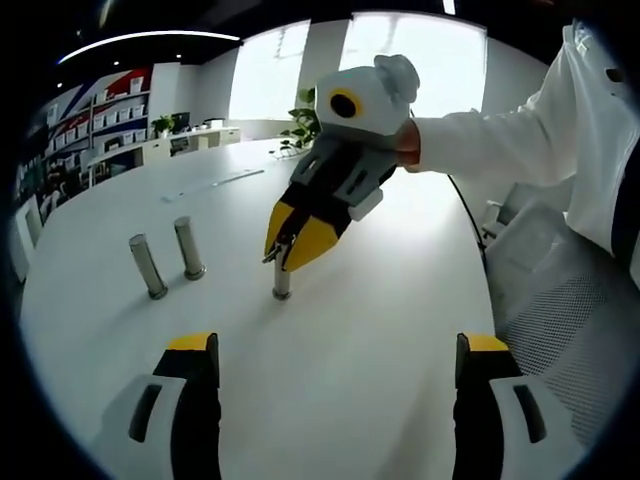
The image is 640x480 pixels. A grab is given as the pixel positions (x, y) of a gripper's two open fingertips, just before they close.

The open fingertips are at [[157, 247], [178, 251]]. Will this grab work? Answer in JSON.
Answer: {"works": false, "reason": "finger_hits_object"}

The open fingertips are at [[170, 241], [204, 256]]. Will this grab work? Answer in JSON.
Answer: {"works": true}

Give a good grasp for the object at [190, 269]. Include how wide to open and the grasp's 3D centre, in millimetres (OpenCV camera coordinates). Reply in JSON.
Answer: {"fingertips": [[170, 253], [205, 242]], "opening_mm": 41, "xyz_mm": [-148, 3, 177]}

